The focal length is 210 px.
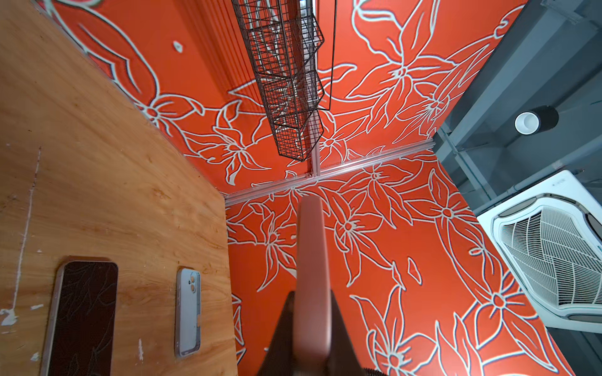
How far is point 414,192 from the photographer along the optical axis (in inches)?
34.30

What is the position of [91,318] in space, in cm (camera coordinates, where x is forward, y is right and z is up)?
(25.6, -26.0, -15.6)

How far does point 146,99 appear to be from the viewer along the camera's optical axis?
0.473m

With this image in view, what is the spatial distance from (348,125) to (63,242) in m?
0.689

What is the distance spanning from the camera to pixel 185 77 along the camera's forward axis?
1.499ft

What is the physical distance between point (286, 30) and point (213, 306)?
0.642 m

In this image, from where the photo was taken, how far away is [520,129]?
156.8 cm

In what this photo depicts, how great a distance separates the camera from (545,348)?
2.061 feet

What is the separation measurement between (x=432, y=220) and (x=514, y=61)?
199.0cm

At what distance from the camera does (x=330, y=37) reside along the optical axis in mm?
458

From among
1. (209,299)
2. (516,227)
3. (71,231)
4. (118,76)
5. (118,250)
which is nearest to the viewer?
(71,231)

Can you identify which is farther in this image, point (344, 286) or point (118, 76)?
point (344, 286)

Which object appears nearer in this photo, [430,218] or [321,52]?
[321,52]

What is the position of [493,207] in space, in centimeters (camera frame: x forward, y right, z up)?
(198.9, 176.9, -23.7)

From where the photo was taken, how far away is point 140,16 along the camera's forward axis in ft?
1.172

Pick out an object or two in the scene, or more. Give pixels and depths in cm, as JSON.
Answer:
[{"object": "grey ceiling", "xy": [537, 65], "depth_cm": 181.8}, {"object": "spotlight", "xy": [534, 120], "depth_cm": 146.4}]

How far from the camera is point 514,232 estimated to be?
184.4 cm
